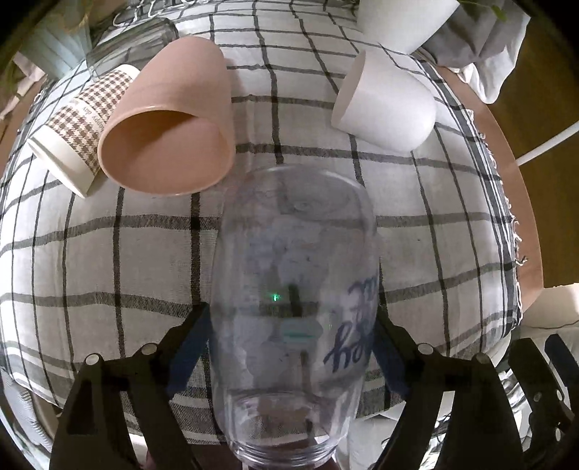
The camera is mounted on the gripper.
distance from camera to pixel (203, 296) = 0.12 m.
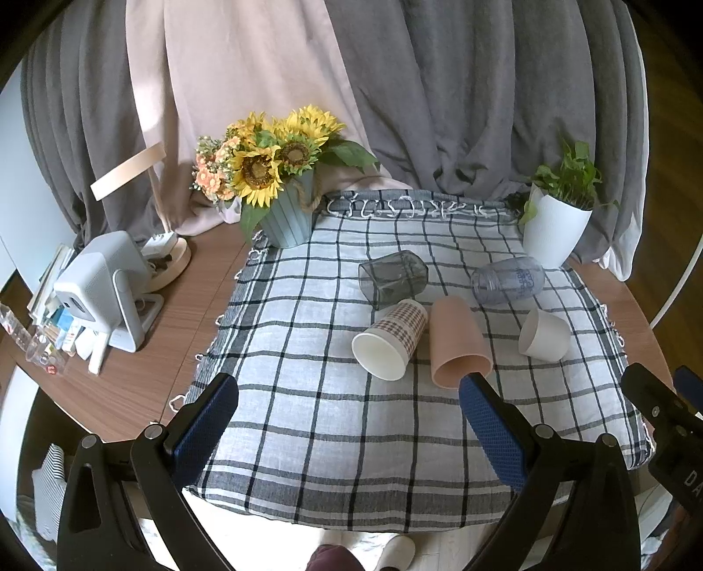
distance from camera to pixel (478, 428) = 0.09 m.
